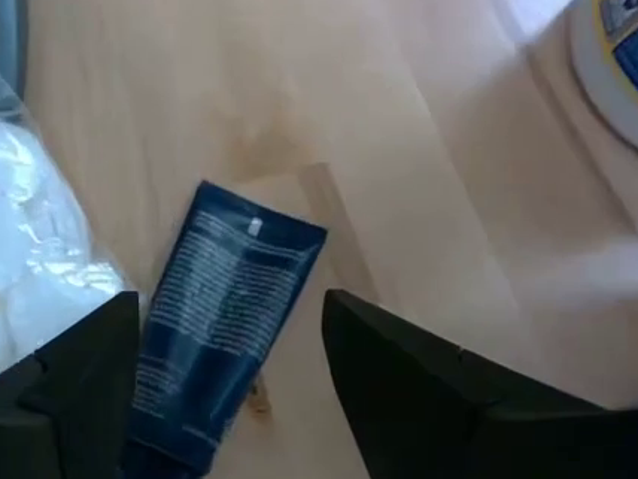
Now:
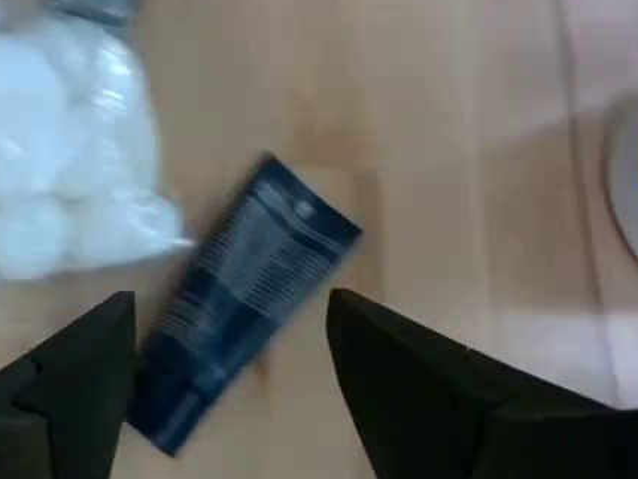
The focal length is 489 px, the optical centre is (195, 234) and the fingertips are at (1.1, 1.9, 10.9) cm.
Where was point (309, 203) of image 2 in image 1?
[259, 218]
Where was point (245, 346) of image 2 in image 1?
[224, 396]
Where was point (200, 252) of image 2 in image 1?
[151, 306]
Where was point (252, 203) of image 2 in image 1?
[196, 238]
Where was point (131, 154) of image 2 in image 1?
[50, 227]
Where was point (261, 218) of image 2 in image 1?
[210, 250]
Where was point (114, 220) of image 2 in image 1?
[46, 299]
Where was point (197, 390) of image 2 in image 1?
[184, 467]
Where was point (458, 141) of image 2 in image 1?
[404, 106]
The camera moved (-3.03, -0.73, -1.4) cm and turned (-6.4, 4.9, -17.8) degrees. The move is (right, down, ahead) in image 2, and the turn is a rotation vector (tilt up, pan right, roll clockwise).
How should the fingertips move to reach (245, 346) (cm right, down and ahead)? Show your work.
Match in image 1: (224, 396)
Lens distortion: small
With the camera's turn undone = (224, 396) rotated by (6.4, -4.9, 17.8) degrees = (141, 333)
Parallax in x = 141 - 245 = -104 px
Pixels from centre = 141 - 195 = -54 px
Depth = (focal length * move right - pixels from centre * move ahead) / parallax = (489 * (-3.03) - (-54) * (-1.4)) / (-104) = (-1481.67 - 75.6) / (-104) = -1557.27 / (-104) = 15.0 cm
Right of the camera = (x - centre x) * depth / focal length = (245 - 195) * 15.0 / 489 = 1.5 cm
Down from the camera = (y - centre y) * depth / focal length = (346 - 234) * 15.0 / 489 = 3.4 cm
From the fingertips = (right, down, depth) - fingertips = (1.5, 3.4, 15.0) - (1.1, 1.9, 10.9) = (0.4, 1.5, 4.1) cm
If I closed now, would that point be between the fingertips? no
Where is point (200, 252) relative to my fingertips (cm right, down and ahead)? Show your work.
Match in image 1: (151, 306)
Lens distortion: small
With the camera's turn undone = (151, 306) rotated by (6.4, -4.9, 17.8) degrees = (98, 229)
Parallax in x = 98 - 200 = -102 px
Pixels from centre = 98 - 195 = -97 px
Depth = (focal length * move right - pixels from centre * move ahead) / parallax = (489 * (-3.03) - (-97) * (-1.4)) / (-102) = (-1481.67 - 135.8) / (-102) = -1617.47 / (-102) = 15.9 cm
Right of the camera = (x - centre x) * depth / focal length = (200 - 195) * 15.9 / 489 = 0.2 cm
Down from the camera = (y - centre y) * depth / focal length = (252 - 234) * 15.9 / 489 = 0.6 cm
From the fingertips = (right, down, depth) - fingertips = (0.2, 0.6, 15.9) - (1.1, 1.9, 10.9) = (-0.9, -1.3, 5.0) cm
If I closed now, would that point be between the fingertips? no
